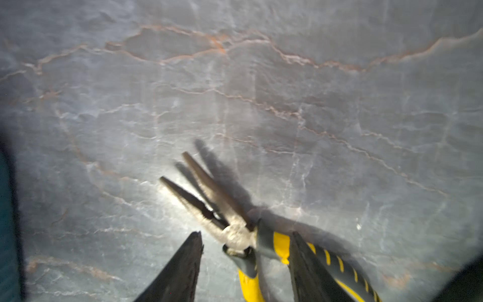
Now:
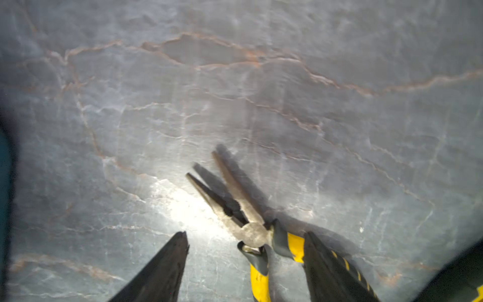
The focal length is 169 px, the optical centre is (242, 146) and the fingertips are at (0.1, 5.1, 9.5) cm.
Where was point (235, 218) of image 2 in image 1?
[215, 220]
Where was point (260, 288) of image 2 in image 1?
[249, 291]
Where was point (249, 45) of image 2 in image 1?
[211, 30]
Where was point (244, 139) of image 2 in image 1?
[219, 135]
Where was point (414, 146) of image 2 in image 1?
[416, 127]
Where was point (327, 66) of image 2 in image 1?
[301, 43]
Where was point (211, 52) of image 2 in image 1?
[173, 43]
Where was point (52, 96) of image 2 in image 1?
[33, 107]
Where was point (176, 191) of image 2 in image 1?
[158, 193]
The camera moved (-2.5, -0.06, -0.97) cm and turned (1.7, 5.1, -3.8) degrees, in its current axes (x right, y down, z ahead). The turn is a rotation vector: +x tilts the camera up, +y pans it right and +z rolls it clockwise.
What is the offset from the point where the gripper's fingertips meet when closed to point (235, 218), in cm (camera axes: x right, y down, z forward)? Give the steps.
In image 1: (215, 220)
Lens distortion: small
With the camera's turn undone = (215, 220) rotated by (-1.7, -5.1, 3.8) degrees = (194, 225)
Shift in x = 194 - 235 = -41 px
Pixels from centre = 194 - 242 = -48 px
Depth = (focal length · move right - pixels from centre · move ahead) / shift = (169 · (-2.5) - (-48) · (-0.97)) / (-41) = (-422.5 - 46.56) / (-41) = -469.06 / (-41) = 11.4 cm
Right of the camera ≈ -0.5 cm
Down from the camera ≈ 4.5 cm
Offset = (right, down, depth) - fingertips = (-0.5, 4.5, 11.4) - (0.1, 5.1, 9.5) = (-0.6, -0.6, 1.9) cm
Between the fingers? no
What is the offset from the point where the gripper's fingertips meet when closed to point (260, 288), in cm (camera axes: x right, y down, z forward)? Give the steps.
In image 1: (249, 291)
Lens distortion: small
With the camera's turn undone = (249, 291) rotated by (-1.7, -5.1, 3.8) degrees = (224, 300)
Shift in x = 224 - 260 = -36 px
Pixels from centre = 224 - 242 = -18 px
Depth = (focal length · move right - pixels from centre · move ahead) / shift = (169 · (-2.5) - (-18) · (-0.97)) / (-36) = (-422.5 - 17.46) / (-36) = -439.96 / (-36) = 12.2 cm
Right of the camera ≈ 1.3 cm
Down from the camera ≈ 9.5 cm
Offset = (right, down, depth) - fingertips = (1.3, 9.5, 12.2) - (0.1, 5.1, 9.5) = (1.2, 4.4, 2.7) cm
Between the fingers? no
